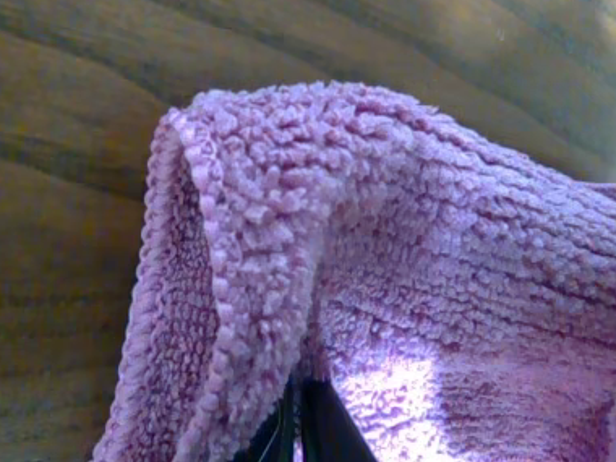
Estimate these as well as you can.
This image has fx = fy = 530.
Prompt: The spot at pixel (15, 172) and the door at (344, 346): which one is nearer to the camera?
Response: not in this picture

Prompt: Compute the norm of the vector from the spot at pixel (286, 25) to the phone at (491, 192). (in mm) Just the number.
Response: phone not found

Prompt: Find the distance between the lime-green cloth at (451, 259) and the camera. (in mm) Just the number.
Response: not in this picture

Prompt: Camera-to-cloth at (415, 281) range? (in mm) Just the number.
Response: 93

